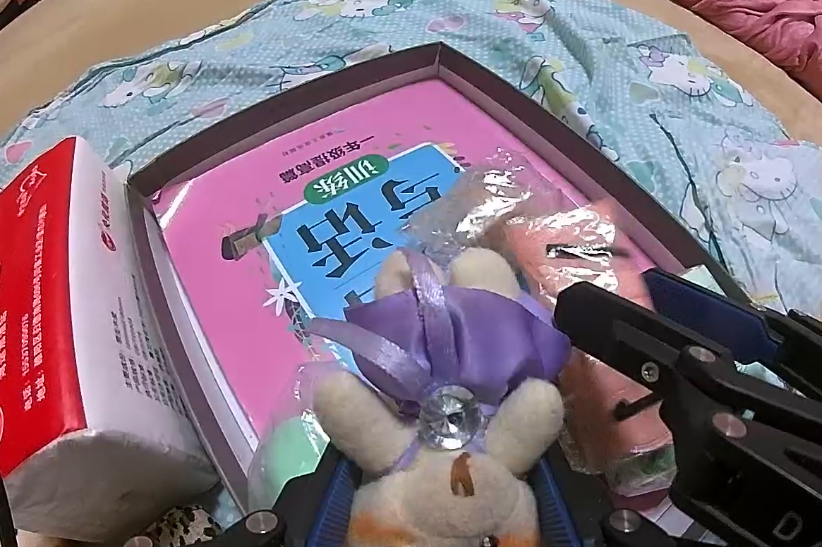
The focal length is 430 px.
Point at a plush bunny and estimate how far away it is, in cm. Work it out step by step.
Location: (463, 357)
Edge pixels: (326, 433), (561, 424)
Size in pixels = √((561 − 326)² + (433 − 424)²) = 235 px
True size ≈ 5.6 cm
Depth = focal length × true size ÷ size in pixels = 430 × 5.6 ÷ 235 = 10.2 cm
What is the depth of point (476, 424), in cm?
9.8
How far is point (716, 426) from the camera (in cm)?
6.1
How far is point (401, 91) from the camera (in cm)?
25.8
